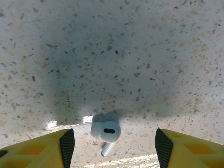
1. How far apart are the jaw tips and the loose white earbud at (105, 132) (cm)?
0.6
